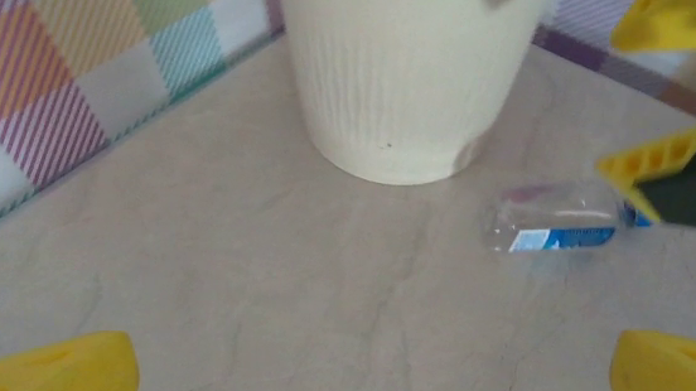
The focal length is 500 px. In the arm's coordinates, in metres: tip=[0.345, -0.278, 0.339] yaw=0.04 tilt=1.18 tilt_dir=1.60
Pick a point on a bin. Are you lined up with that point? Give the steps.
Bin: at (402, 56)
Going straight down, the gripper lands: below the image
Error right in the image ~ 0.028 m
Error up in the image ~ 0.277 m
Image right, in the arm's axes = (cos(yaw), sin(yaw)) = (cos(0.04), sin(0.04)) = (0.999, 0.040)
Image up, in the arm's axes = (-sin(yaw), cos(yaw)) = (-0.040, 0.999)
Move = error right * image right + error up * image up = 0.028 * (0.999, 0.040) + 0.277 * (-0.040, 0.999) = (0.017, 0.278) m
New position = tip + move = (0.345, -0.278) + (0.017, 0.278) = (0.362, 0.000) m
Length of the move = sqrt(0.017**2 + 0.278**2) = 0.279 m
Lined up (within 0.02 m)? 0.279 >= 0.02, so no
